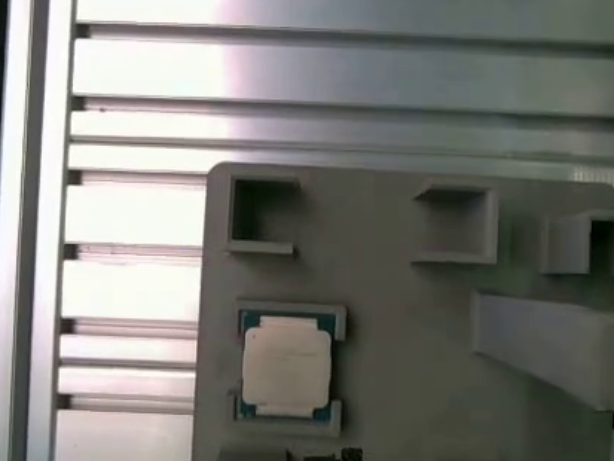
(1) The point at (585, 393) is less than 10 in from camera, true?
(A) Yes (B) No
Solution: (A) Yes
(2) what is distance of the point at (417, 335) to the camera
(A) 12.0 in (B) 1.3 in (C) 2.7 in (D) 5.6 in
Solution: (A) 12.0 in
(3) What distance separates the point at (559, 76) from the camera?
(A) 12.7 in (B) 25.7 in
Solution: (A) 12.7 in
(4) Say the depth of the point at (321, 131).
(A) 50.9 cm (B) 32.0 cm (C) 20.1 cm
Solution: (B) 32.0 cm
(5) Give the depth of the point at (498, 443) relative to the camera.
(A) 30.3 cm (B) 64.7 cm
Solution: (A) 30.3 cm
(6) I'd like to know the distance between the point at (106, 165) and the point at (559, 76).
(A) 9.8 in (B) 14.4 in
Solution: (A) 9.8 in
